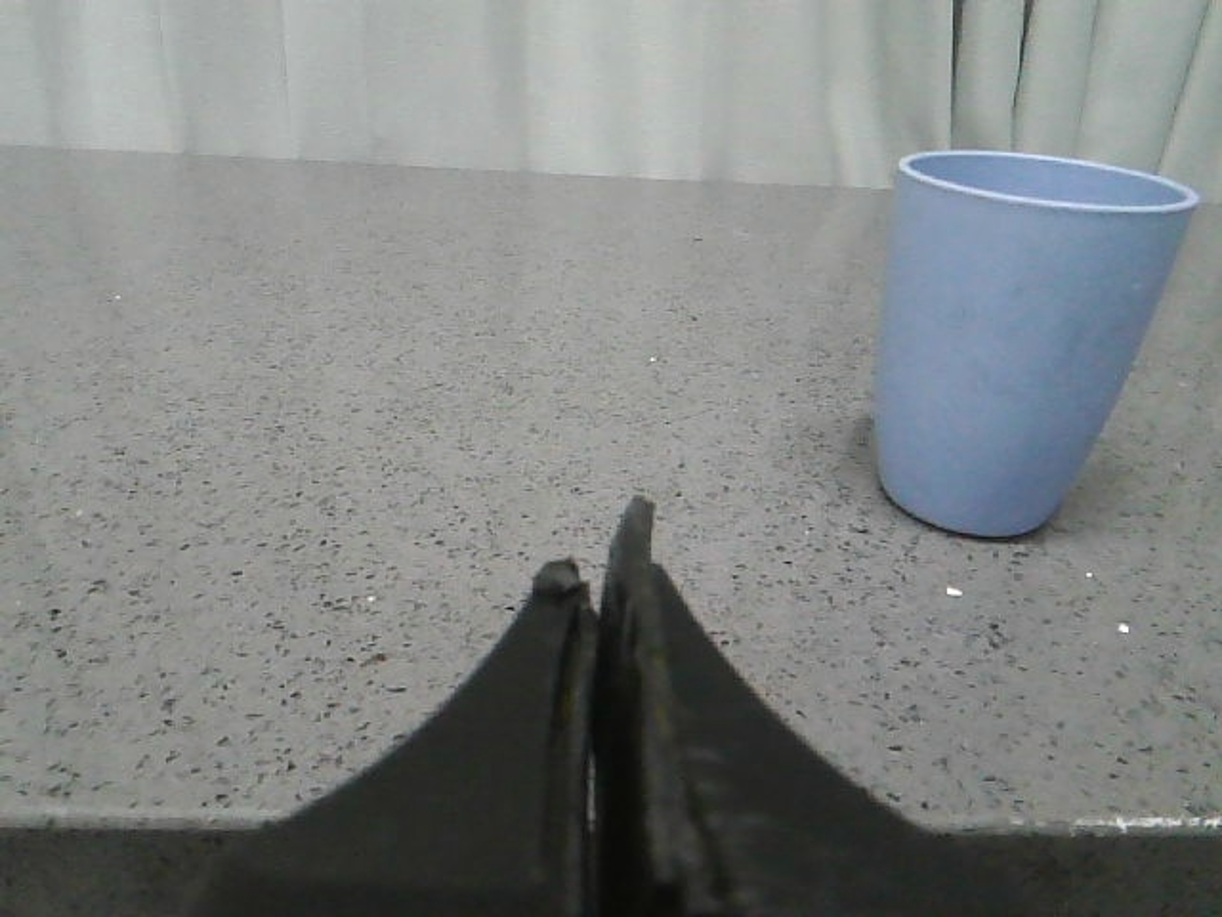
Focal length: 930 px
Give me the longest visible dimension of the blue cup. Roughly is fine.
12 cm
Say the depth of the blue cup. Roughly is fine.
24 cm
